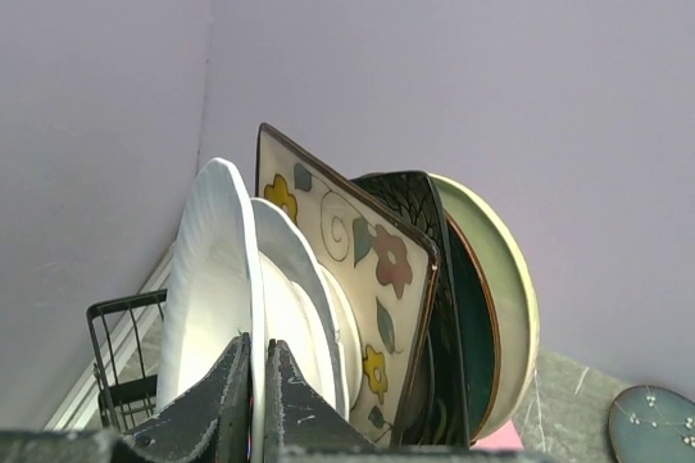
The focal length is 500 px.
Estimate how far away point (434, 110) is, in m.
0.584
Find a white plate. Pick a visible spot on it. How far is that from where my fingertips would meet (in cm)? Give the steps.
Where the fingertips would meet: at (262, 349), depth ≈ 14.9 cm
White plate: at (503, 260), depth ≈ 31.2 cm
Forward = object depth − fingertip depth = 31.2 − 14.9 = 16.3 cm
Right of the fingertips ≈ 14.3 cm
Down from the fingertips ≈ -3.5 cm
Straight-line distance = √(forward² + right² + down²) = √(16.3² + 14.3² + (-3.5)²) = 22.0 cm
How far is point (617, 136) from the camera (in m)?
0.530
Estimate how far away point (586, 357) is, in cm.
77.8
